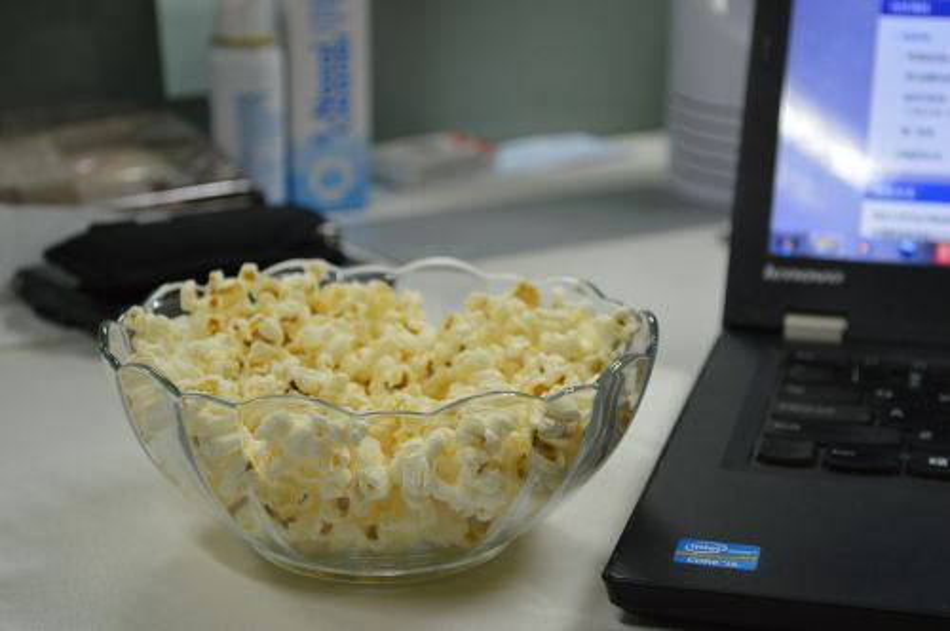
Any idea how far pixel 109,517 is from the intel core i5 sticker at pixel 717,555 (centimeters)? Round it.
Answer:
18 cm
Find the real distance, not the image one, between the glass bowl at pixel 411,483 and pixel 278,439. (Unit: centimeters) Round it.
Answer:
3 cm
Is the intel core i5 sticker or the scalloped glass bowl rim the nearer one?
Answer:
The intel core i5 sticker
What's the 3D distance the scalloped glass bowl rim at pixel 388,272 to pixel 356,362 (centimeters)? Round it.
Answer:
9 cm
